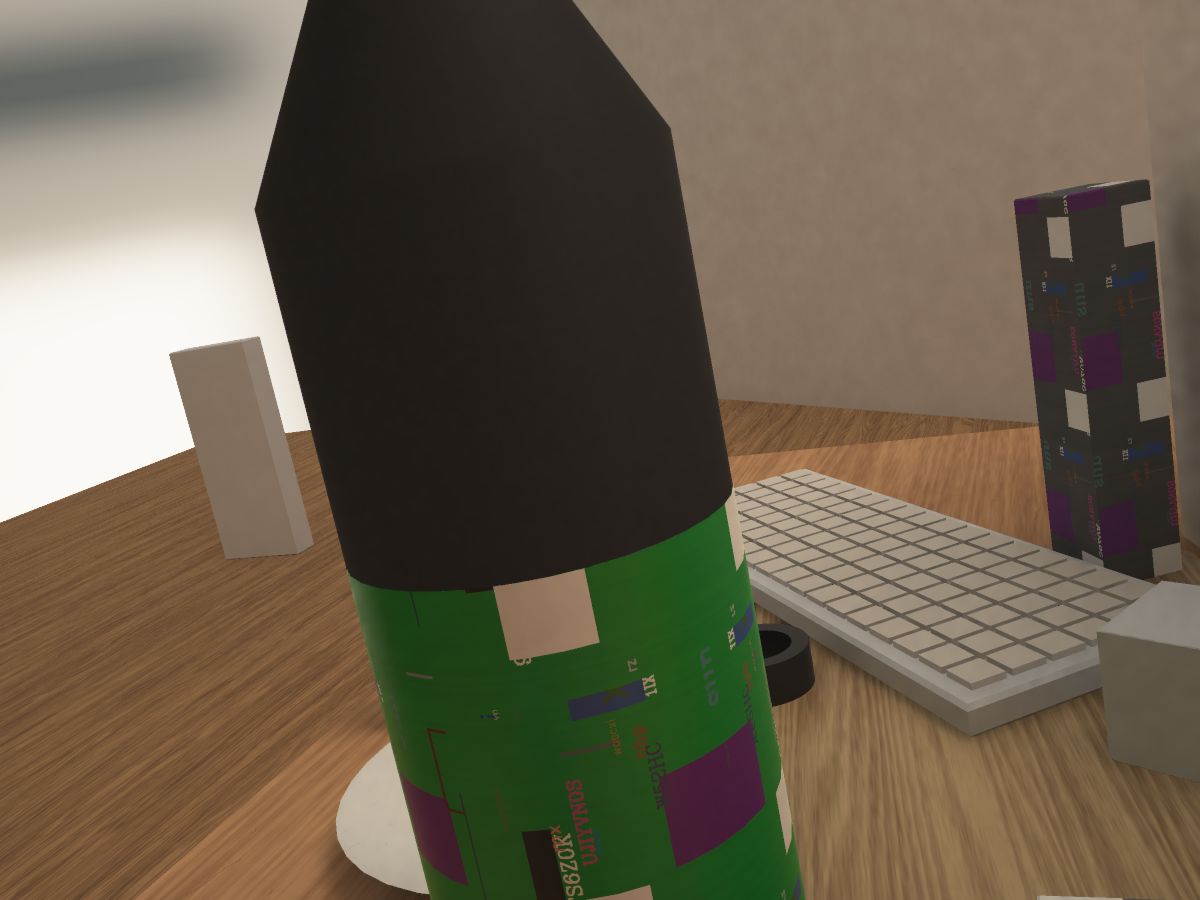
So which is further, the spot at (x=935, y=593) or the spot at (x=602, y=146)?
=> The spot at (x=935, y=593).
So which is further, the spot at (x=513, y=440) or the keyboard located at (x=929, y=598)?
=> The keyboard located at (x=929, y=598).
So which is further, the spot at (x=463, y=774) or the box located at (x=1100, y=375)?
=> The box located at (x=1100, y=375).
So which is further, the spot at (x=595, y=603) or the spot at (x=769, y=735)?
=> The spot at (x=769, y=735).
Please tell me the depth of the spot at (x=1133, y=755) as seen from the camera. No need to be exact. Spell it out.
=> Three hundred seventy-eight millimetres.
